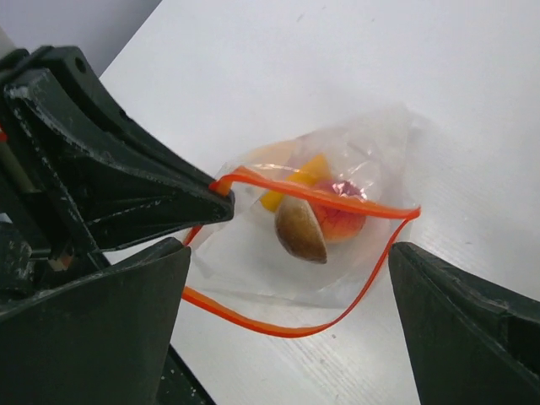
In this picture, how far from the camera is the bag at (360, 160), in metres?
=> 0.414
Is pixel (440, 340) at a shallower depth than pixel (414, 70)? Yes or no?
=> yes
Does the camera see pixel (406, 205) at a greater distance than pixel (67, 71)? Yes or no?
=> yes
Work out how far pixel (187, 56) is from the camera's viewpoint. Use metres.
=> 0.572
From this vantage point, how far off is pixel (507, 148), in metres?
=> 0.353
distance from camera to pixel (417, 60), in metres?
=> 0.418
